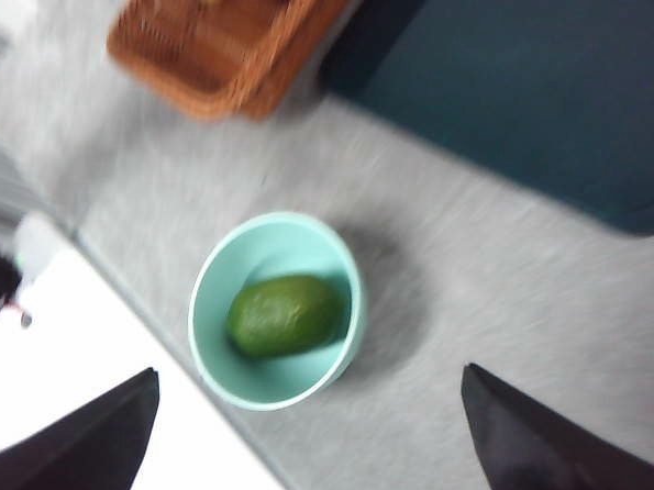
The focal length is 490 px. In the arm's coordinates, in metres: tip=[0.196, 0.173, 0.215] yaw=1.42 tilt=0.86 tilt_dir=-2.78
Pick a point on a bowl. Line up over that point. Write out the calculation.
Bowl: pixel (276, 244)
Spot straight below the gripper: (477, 419)
Offset right in the image ≈ -0.114 m
Offset up in the image ≈ 0.114 m
Image right, in the arm's axes = (cos(yaw), sin(yaw)) = (cos(1.42), sin(1.42)) = (0.150, 0.989)
Image up, in the arm's axes = (-sin(yaw), cos(yaw)) = (-0.989, 0.150)
Move = offset right × image right + offset up × image up = -0.114 × (0.150, 0.989) + 0.114 × (-0.989, 0.150) = (-0.130, -0.096) m
Goal = tip + move = (0.196, 0.173) + (-0.130, -0.096) = (0.066, 0.077) m
Distance to move = √((-0.130)² + (-0.096)²) = 0.162 m
Lined up before the move (within 0.02 m)? 0.162 ≥ 0.02, so no
